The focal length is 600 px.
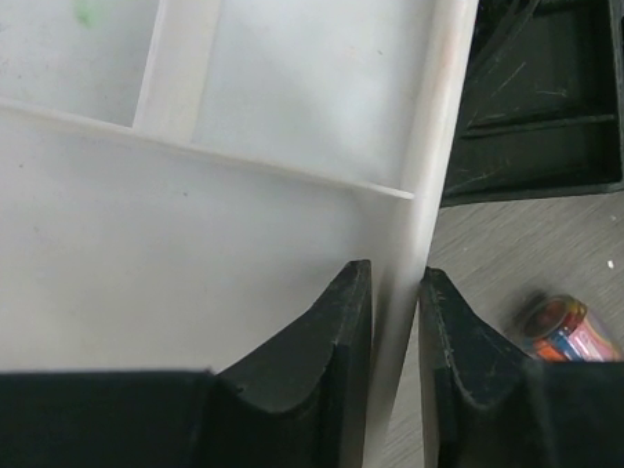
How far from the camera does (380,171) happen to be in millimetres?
162

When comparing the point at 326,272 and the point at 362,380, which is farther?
the point at 326,272

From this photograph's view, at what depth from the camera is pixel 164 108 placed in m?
0.159

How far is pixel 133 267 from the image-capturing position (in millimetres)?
173

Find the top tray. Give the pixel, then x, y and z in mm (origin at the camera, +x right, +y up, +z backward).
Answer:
[272,76], at (-10, 44, -166)

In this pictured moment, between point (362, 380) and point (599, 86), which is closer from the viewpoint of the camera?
point (362, 380)

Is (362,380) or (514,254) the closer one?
(362,380)

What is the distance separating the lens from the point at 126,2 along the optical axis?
0.169 metres

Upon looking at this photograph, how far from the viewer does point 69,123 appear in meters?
0.160

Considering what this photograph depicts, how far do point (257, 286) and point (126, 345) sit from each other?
40 mm

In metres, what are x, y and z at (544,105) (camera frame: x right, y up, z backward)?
(0.077, 0.042, -0.186)

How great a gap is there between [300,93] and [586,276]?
270mm

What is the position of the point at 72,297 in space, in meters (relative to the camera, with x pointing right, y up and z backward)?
(-0.065, -0.017, -0.176)

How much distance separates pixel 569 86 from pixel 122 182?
13.9cm

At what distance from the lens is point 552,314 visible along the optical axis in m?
0.330

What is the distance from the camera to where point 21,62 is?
0.569ft

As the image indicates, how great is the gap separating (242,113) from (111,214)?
0.045 metres

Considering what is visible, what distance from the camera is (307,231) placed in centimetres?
16.5
